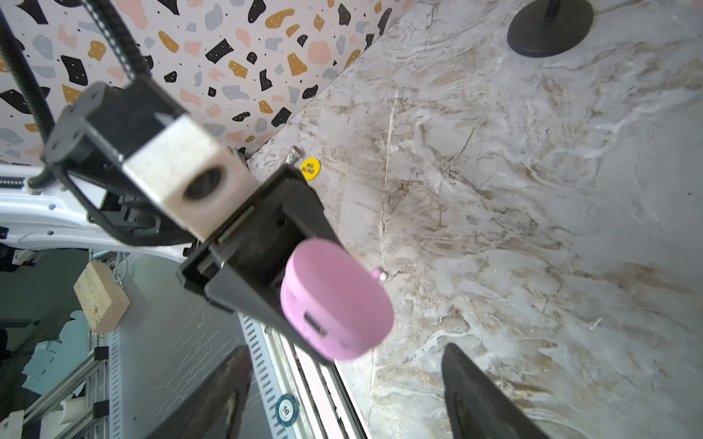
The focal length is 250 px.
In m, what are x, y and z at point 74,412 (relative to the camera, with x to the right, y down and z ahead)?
(-0.624, 0.416, 0.563)

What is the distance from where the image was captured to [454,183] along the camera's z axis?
0.401 metres

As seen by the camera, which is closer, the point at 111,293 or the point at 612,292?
the point at 612,292

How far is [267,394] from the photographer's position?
40.6 centimetres

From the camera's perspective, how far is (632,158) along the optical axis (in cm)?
32.1

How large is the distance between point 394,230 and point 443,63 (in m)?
0.332

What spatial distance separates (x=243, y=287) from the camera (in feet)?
0.454

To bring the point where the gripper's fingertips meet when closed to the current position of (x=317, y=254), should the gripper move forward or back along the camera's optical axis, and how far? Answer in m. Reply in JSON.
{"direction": "forward", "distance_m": 0.034}

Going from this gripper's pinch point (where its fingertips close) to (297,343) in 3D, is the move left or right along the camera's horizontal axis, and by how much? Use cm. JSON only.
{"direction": "left", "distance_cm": 2.7}

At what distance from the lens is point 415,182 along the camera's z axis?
16.85 inches

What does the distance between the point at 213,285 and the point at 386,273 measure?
0.297 m

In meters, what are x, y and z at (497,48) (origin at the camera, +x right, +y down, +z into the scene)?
(0.277, -0.290, 0.449)

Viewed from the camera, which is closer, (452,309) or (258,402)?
(452,309)

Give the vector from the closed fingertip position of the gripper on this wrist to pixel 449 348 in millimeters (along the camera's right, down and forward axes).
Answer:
(37, -7, -6)

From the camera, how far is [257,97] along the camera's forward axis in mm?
604

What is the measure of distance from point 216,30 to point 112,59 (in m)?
0.186

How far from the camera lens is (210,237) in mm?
156

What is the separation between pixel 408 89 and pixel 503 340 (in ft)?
1.441

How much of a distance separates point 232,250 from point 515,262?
0.354 m

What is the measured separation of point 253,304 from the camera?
0.445ft

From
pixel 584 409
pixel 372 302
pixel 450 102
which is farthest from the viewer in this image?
pixel 450 102

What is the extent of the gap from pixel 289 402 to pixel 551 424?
0.341m

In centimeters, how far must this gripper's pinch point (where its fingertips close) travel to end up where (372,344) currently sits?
2.5

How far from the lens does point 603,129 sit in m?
0.343

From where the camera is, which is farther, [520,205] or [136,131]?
[520,205]

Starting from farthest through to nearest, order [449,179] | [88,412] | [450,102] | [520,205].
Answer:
[88,412], [450,102], [449,179], [520,205]

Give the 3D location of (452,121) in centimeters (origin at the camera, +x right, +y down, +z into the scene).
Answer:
(18.9, -16.1, 43.7)
